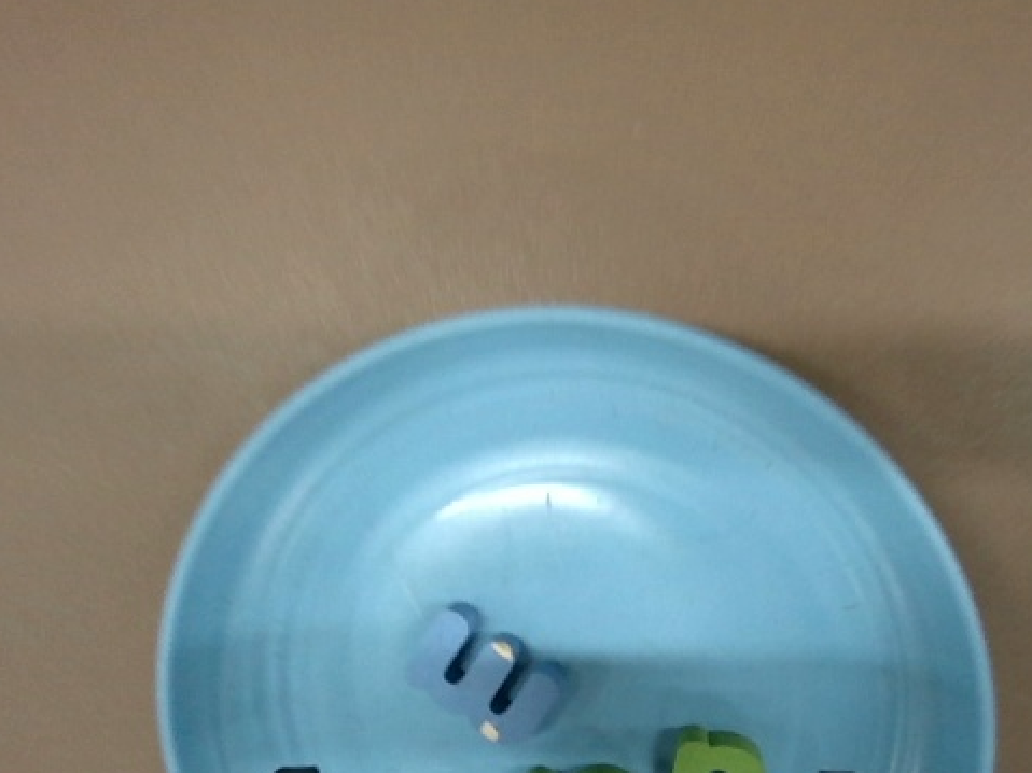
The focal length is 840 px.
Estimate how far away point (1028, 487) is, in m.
0.20
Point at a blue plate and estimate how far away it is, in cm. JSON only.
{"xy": [649, 504], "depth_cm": 20.8}
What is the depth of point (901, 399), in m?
0.20
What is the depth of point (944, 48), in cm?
18.9
